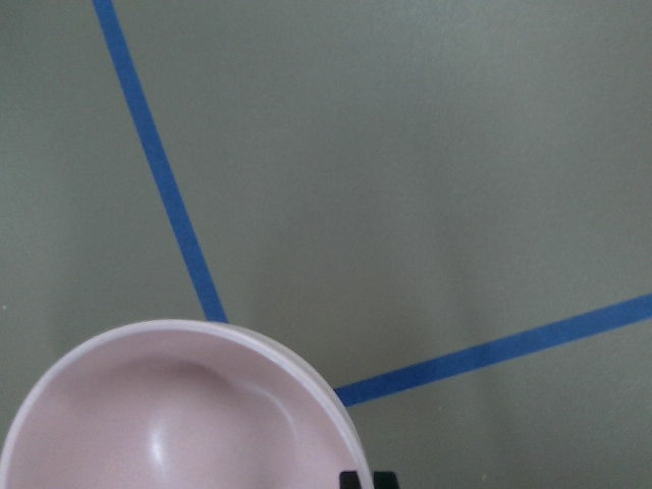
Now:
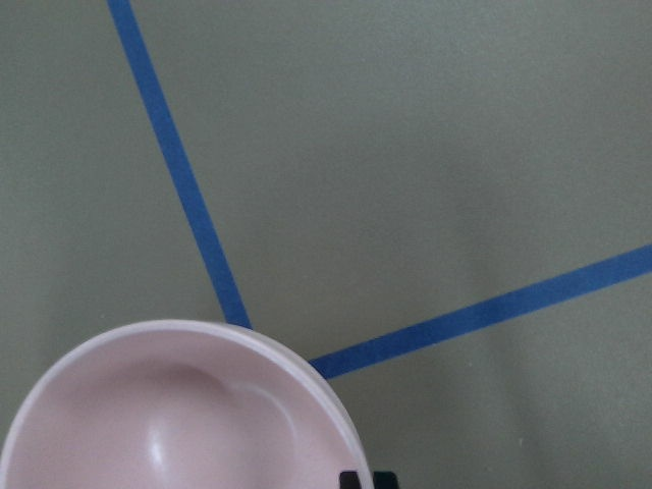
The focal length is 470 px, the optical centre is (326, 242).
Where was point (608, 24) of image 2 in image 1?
[564, 120]
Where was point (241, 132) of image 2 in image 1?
[239, 201]
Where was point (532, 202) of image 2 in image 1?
[493, 274]
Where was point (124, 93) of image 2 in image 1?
[135, 161]
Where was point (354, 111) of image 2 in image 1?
[338, 187]
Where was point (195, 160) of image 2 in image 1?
[197, 224]
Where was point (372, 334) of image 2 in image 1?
[350, 384]
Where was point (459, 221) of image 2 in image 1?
[429, 288]
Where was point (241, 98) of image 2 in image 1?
[239, 171]
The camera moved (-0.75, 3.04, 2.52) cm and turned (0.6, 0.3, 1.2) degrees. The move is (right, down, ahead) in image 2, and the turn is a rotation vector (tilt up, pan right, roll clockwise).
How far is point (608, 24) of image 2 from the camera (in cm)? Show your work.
In image 1: (564, 120)
Lens distortion: small
Corrected for the turn = (564, 120) rotated by (-0.6, -0.3, -1.2) degrees = (558, 121)
Parallax in y = 121 − 24 = 97 px
Pixels from centre = 121 − 242 = -121 px
Depth = (focal length × move down − pixels from centre × move ahead) / parallax = (470 × 3.04 − (-121) × 2.52) / 97 = (1428.8 − (-304.92)) / 97 = 1733.72 / 97 = 17.9 cm
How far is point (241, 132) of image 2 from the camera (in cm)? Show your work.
In image 1: (239, 201)
Lens distortion: small
Corrected for the turn = (239, 201) rotated by (-0.6, -0.3, -1.2) degrees = (236, 208)
Parallax in y = 208 − 132 = 76 px
Pixels from centre = 208 − 242 = -34 px
Depth = (focal length × move down − pixels from centre × move ahead) / parallax = (470 × 3.04 − (-34) × 2.52) / 76 = (1428.8 − (-85.68)) / 76 = 1514.48 / 76 = 19.9 cm
